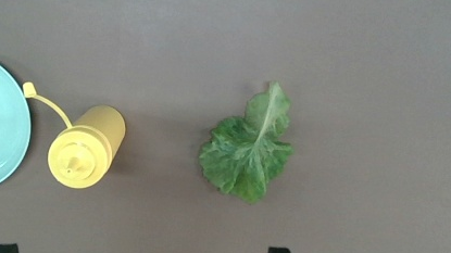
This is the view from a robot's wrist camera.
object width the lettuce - 147mm
